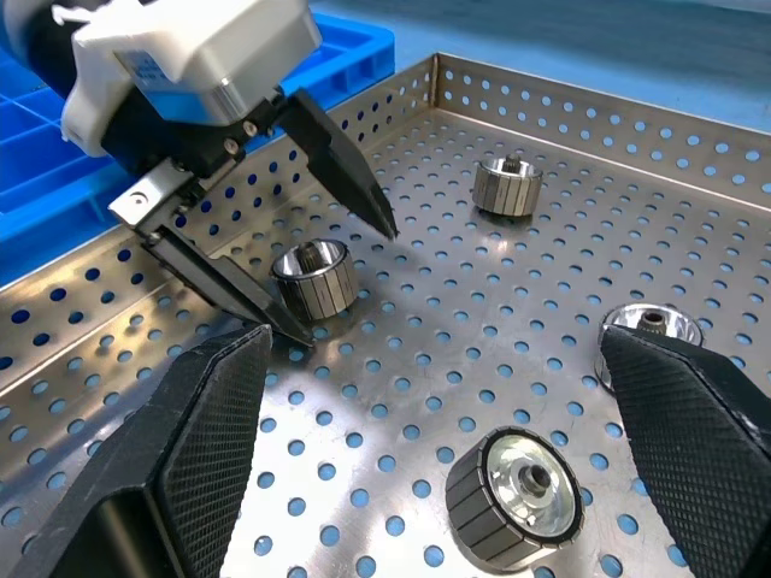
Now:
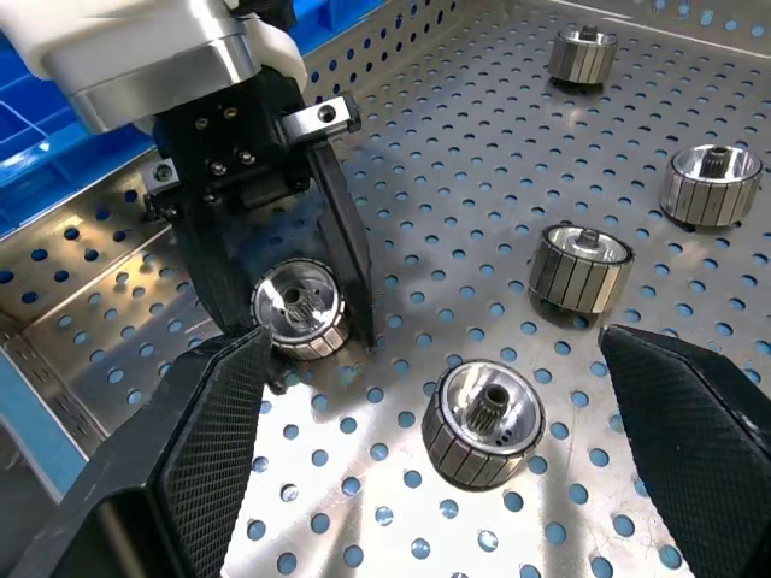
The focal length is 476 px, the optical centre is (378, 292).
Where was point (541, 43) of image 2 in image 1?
[468, 164]
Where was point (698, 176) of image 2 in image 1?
hidden
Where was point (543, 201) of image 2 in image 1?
[462, 363]
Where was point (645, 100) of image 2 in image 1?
[575, 233]
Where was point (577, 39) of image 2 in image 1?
[500, 170]
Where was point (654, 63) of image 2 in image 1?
[584, 190]
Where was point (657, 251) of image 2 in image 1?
[593, 434]
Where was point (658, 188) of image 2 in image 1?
[592, 346]
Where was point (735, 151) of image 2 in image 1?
[672, 314]
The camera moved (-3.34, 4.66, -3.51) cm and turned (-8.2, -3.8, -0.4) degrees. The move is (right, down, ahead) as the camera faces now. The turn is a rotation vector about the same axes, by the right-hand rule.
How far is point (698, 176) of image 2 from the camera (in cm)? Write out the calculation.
In image 1: hidden, so can't triangulate
Depth ~ 20.9 cm
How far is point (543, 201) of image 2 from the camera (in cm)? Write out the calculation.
In image 1: (462, 363)
Lens distortion: small
Without the rotation = (462, 363) rotated by (8.2, 3.8, 0.4) degrees = (494, 296)
Parallax in y = 296 - 201 = 95 px
Pixels from centre = 296 - 292 = 4 px
Depth = (focal length * move down - pixels from centre * move ahead) / parallax = (476 * 4.66 - 4 * (-3.51)) / 95 = (2218.16 - (-14.04)) / 95 = 2232.2 / 95 = 23.5 cm
